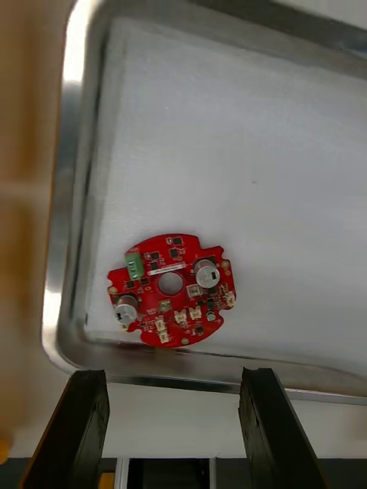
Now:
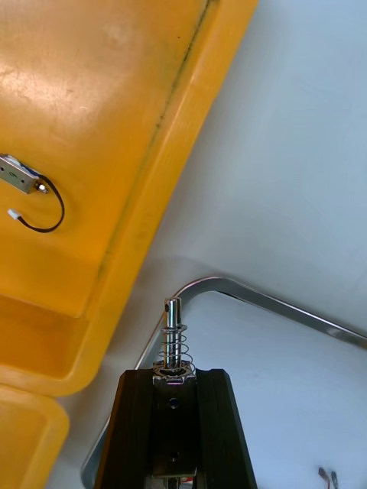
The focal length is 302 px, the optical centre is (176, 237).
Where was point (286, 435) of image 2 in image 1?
[313, 267]
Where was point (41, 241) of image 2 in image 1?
out of view
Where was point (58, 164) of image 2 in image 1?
out of view
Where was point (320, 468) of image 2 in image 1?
out of view
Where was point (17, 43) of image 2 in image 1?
out of view
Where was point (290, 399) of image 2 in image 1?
[309, 211]
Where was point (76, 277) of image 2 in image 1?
out of view
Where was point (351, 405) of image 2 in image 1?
out of view
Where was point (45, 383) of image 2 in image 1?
out of view
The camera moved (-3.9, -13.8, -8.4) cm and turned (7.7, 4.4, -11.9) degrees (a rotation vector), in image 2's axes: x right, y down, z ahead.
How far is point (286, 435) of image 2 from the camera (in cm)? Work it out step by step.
Same point in image 1: (313, 267)
Lens distortion: small
Corrected for the turn = (313, 267) rotated by (-7.7, -4.4, 11.9) degrees = (276, 332)
Parallax in y = 332 − 435 = -103 px
Pixels from centre = 332 − 237 = 95 px
Depth = (focal length × move down − pixels from centre × move ahead) ÷ parallax = (302 × (-13.8) − 95 × (-8.4)) ÷ (-103) = (-4167.6 − (-798)) ÷ (-103) = -3369.6 ÷ (-103) = 32.7 cm
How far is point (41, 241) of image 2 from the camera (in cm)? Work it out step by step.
Same point in image 1: out of view, so can't triangulate
Estimated depth ≈ 23.6 cm
